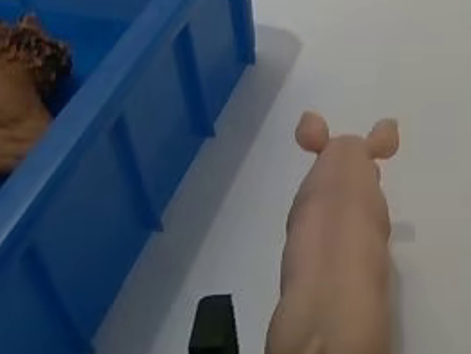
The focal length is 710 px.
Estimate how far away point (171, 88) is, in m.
0.235
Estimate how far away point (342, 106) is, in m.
0.290
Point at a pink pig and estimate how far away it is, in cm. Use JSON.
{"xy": [329, 333], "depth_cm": 15.6}
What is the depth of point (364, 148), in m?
0.206
